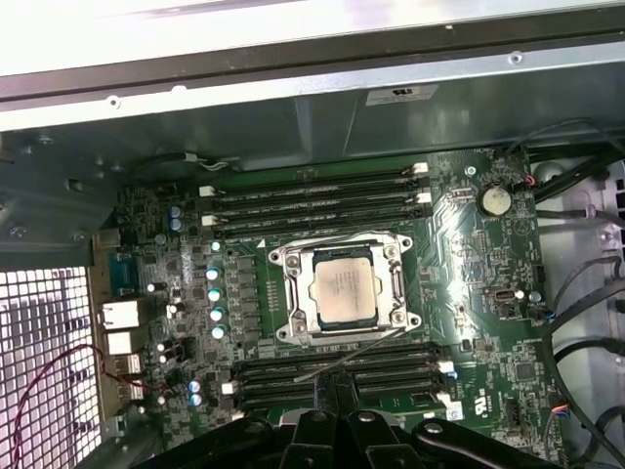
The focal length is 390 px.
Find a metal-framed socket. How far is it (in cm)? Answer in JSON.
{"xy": [283, 262], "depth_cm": 27.6}
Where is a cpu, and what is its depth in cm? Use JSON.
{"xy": [344, 286], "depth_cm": 27.1}
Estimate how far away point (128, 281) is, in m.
0.276
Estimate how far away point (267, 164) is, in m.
0.265
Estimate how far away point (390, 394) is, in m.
0.271
